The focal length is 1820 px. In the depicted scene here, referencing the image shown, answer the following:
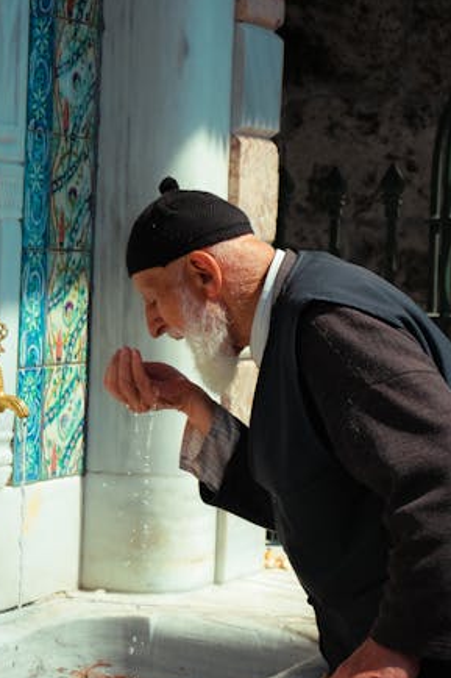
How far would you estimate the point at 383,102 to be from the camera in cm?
708

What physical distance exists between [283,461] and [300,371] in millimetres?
180

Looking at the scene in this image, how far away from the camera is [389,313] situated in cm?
329

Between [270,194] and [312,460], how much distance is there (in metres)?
1.78

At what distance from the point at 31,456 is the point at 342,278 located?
1306mm

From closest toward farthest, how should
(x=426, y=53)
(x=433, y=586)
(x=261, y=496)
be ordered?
(x=433, y=586) → (x=261, y=496) → (x=426, y=53)

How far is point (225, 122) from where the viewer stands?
15.6 ft

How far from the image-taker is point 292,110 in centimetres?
718

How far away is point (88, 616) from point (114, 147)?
1170mm

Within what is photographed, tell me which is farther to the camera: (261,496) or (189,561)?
(189,561)

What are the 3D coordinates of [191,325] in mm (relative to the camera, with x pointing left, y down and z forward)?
(67, -26, 3543)

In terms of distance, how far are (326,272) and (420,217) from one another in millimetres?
3671

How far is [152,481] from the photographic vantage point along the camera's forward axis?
463 cm

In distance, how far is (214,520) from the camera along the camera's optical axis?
476cm

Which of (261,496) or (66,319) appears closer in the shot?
(261,496)

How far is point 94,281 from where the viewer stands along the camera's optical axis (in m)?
4.61

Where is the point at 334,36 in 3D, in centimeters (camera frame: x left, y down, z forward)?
(-43, -118, 712)

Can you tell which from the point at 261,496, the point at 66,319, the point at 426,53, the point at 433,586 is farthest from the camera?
the point at 426,53

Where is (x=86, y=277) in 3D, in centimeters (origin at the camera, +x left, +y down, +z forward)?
(35, -16, 460)

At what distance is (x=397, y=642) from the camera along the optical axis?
3163 mm

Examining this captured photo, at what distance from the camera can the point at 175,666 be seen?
4.29 metres

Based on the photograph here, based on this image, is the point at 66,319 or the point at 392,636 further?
the point at 66,319

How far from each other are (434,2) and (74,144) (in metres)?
2.90
